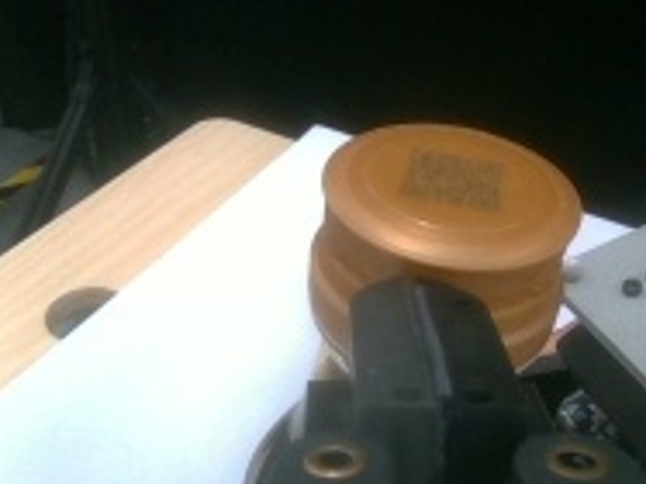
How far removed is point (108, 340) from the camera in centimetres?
41.2

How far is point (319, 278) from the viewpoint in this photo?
119 millimetres

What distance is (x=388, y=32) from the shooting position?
1.033 metres

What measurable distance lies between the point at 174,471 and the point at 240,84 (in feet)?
3.166

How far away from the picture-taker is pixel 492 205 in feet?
0.357

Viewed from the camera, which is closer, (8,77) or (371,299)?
(371,299)

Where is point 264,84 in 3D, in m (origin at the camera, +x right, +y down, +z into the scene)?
(-0.092, -0.247, 1.212)

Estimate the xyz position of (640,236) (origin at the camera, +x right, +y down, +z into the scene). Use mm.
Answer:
(79, -1, 185)

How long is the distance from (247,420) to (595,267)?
236mm

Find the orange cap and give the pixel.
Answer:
(454, 209)

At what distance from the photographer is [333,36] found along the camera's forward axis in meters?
1.085

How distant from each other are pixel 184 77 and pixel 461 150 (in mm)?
1234

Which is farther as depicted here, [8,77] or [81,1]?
[8,77]

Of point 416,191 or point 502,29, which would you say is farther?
point 502,29

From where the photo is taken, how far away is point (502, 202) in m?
0.112

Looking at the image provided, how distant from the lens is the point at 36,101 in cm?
159.4

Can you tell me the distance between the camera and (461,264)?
9.0 centimetres

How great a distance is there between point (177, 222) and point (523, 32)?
577 mm
